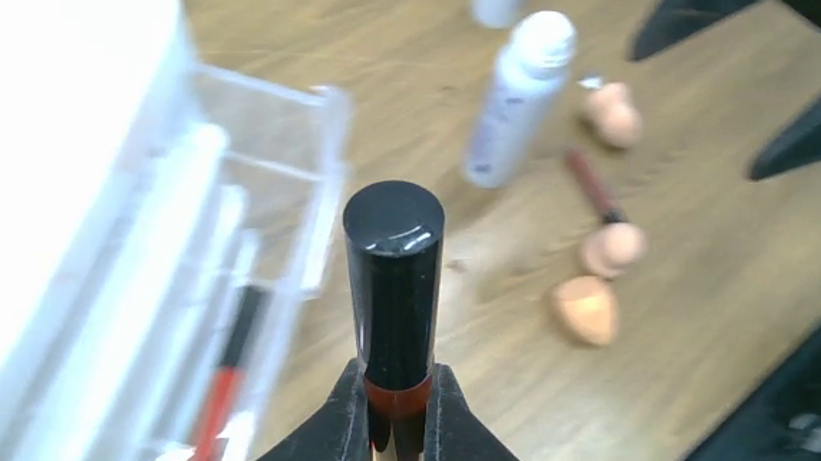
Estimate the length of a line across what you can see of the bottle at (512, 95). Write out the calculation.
Actual size ≈ 4.1 cm
Endpoints: (491, 84), (545, 114)
Apparent size = √((545 - 491)² + (114 - 84)²) = 62 px
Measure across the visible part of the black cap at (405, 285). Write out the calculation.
Actual size ≈ 1.3 cm
Endpoints: (350, 285), (438, 285)
Apparent size = 438 - 350 = 88 px
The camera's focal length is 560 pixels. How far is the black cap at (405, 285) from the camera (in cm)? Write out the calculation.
Depth = focal length · actual size / apparent size = 560 · 1.3 / 88 = 8.3 cm
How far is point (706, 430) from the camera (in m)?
0.428
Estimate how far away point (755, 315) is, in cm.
46.4
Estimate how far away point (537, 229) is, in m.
0.455
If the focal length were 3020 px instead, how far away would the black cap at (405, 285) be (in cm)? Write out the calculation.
Depth = focal length · actual size / apparent size = 3020 · 1.3 / 88 = 44.6 cm
